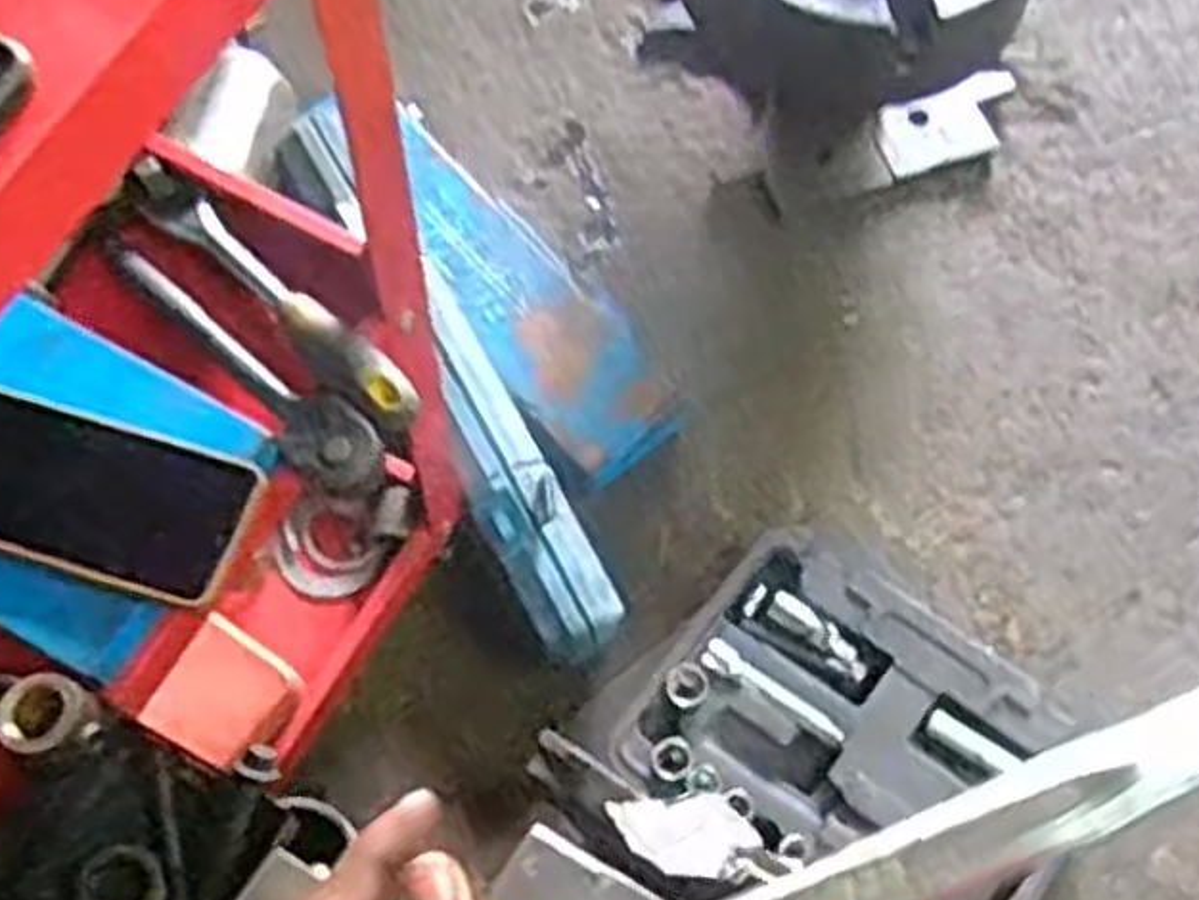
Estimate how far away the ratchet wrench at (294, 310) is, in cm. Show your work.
Edge pixels: (135, 175), (413, 424)
Actual span across the line of sight ≈ 20.2 cm
Span in pixels = √((413 − 135)² + (424 − 175)²) = 373 px
Focal length ≈ 1440 px
Depth = focal length × actual span ÷ span in pixels = 1440 × 20.2 ÷ 373 = 78.0 cm
